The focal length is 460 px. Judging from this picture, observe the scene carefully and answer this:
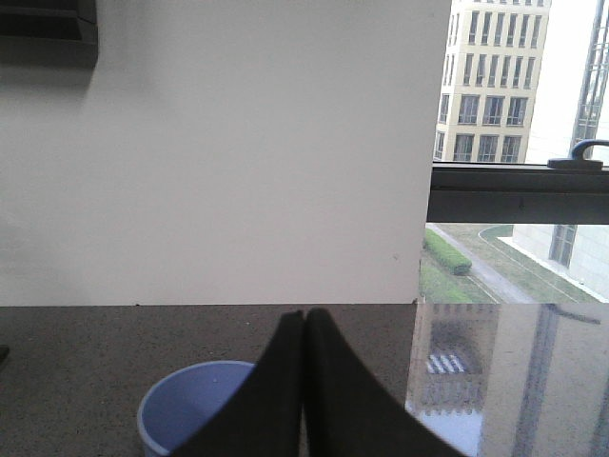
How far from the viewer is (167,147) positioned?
0.553 m

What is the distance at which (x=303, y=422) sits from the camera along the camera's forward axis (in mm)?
332

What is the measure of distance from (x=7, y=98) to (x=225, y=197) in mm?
259

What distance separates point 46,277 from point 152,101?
0.252 meters

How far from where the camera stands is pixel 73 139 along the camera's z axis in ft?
1.757

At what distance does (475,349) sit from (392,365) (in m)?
0.107

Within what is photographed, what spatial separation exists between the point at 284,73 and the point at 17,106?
298mm

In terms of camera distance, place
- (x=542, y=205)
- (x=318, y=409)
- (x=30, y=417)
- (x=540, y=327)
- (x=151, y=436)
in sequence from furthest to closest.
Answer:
(x=542, y=205), (x=540, y=327), (x=30, y=417), (x=151, y=436), (x=318, y=409)

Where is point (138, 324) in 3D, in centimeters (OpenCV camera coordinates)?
(-19.5, 12.1, 53.9)

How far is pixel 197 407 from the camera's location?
11.29 inches

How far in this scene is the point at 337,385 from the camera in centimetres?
7.9

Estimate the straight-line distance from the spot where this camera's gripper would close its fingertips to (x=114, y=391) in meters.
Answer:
0.375

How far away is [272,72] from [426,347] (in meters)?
0.359

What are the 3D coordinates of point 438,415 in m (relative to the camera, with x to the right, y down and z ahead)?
(0.115, 0.174, 0.416)

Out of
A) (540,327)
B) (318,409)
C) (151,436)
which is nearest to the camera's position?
(318,409)

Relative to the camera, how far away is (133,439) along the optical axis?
36.8 cm

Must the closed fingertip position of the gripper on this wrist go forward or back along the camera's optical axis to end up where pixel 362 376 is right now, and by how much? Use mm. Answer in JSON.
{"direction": "back", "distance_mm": 35}

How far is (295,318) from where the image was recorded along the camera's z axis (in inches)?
4.28

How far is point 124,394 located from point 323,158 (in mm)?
331

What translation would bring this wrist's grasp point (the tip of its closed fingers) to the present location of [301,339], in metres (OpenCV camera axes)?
(-0.002, -0.007, -0.020)

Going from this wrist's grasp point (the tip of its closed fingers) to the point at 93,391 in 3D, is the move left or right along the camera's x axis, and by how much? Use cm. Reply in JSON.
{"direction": "left", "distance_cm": 19.3}

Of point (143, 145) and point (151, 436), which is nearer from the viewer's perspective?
point (151, 436)

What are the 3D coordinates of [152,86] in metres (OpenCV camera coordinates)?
(-0.177, -0.151, 0.533)

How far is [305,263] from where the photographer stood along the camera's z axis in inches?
23.86

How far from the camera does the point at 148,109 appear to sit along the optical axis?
0.539 meters

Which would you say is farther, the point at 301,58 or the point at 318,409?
the point at 301,58
